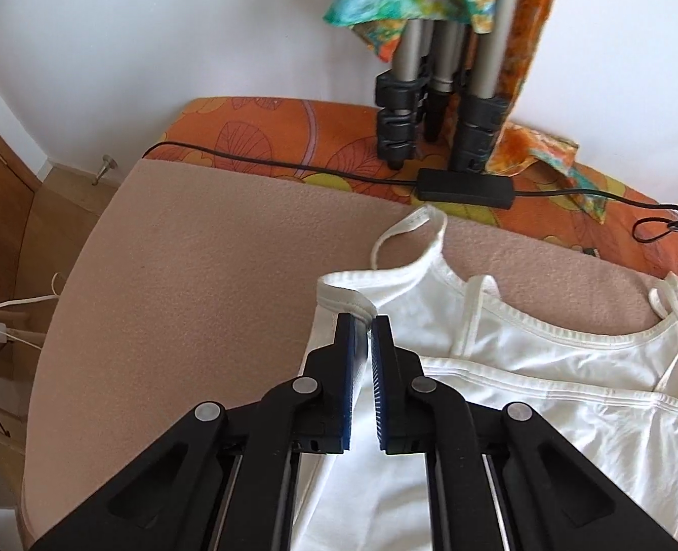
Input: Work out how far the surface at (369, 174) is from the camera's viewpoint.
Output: About 0.216 m.
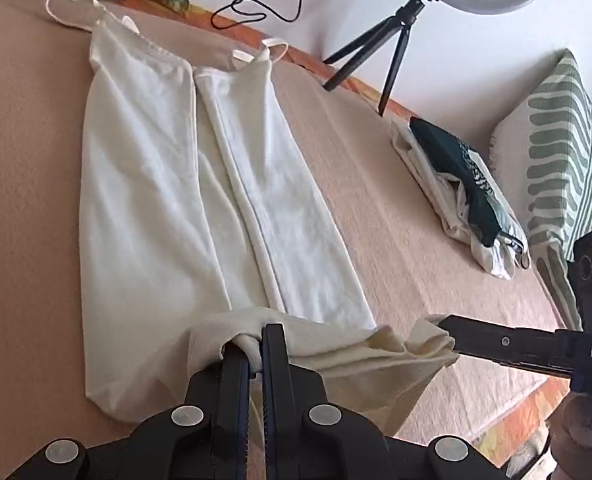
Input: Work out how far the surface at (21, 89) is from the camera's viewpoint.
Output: About 0.228 m.
